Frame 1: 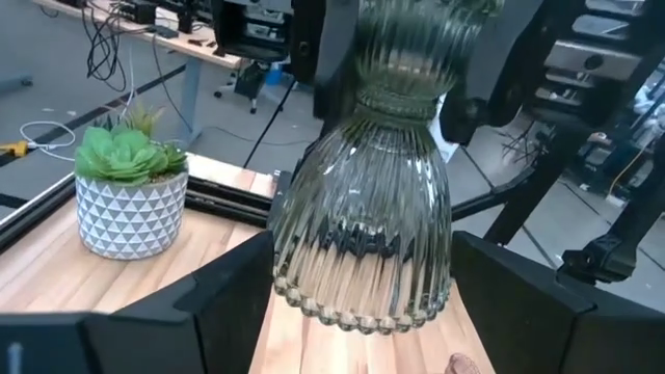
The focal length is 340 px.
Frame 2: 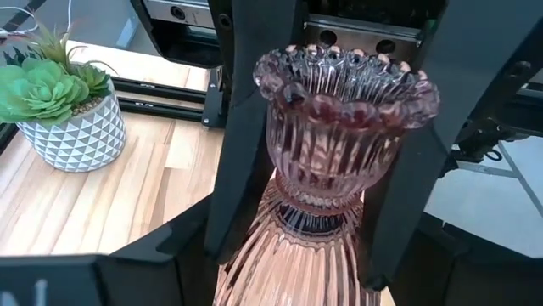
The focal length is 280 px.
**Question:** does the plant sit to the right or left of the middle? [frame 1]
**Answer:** left

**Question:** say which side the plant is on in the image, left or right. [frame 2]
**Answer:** left

